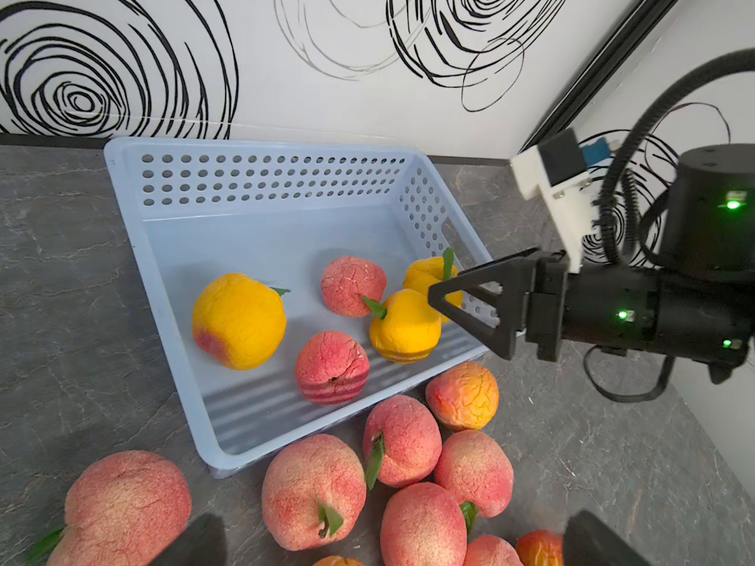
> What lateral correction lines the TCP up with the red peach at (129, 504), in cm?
left by 14.6 cm
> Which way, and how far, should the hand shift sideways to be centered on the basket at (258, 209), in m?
left by 0.147 m
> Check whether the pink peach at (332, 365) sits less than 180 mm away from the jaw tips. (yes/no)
no
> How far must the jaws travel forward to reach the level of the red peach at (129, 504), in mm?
86 mm
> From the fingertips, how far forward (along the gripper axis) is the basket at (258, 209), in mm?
366 mm
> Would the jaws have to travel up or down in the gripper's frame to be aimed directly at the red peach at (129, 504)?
down
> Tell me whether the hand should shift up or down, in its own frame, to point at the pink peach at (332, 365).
down
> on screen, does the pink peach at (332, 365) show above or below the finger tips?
above
